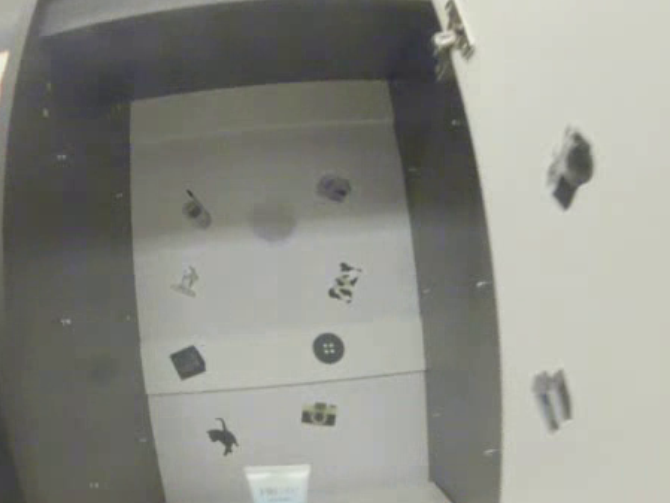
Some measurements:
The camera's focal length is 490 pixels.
> Say whether the spot at pixel 185,258 is located less than 30 cm from the camera that shot this. (yes/no)
no
> How big is the depth gap between the spot at pixel 173,320 and the spot at pixel 8,420? In centimeters, please.
32.5 cm, approximately.
> Between the spot at pixel 363,376 and the spot at pixel 235,42, which is nearer the lens?
The spot at pixel 235,42, by the look of it.
> How far apart are the spot at pixel 185,258 and the spot at pixel 235,42 in real space, point to point? In centimeters, please.
My estimate is 31.0 cm.
> Say the depth of the spot at pixel 279,193. In centimeters, please.
The depth is 63.4 cm.
> distance the spot at pixel 290,342 and the spot at pixel 363,376
In centimeters, please.
Best guess: 10.3 cm.
> At what distance from the camera does the spot at pixel 290,342 appear? In centimeters, please.
Maybe 58.7 cm.
> Can you estimate how far the spot at pixel 173,320 is from the spot at pixel 8,420? In centimeters, please.
Approximately 32.6 cm.
